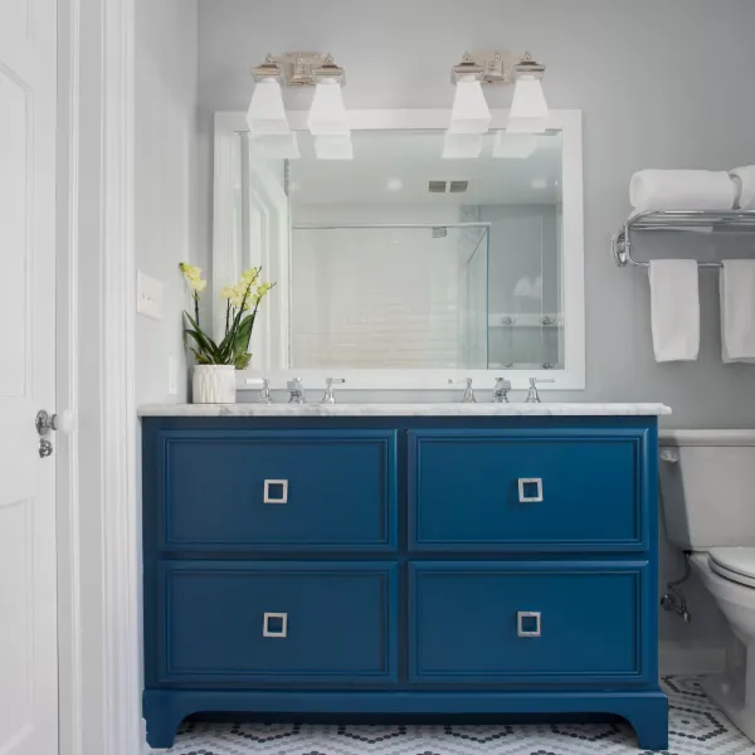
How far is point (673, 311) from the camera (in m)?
2.24
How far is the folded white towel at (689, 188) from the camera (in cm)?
215.2
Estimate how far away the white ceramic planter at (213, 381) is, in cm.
213.1
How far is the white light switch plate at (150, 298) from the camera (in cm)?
184.6
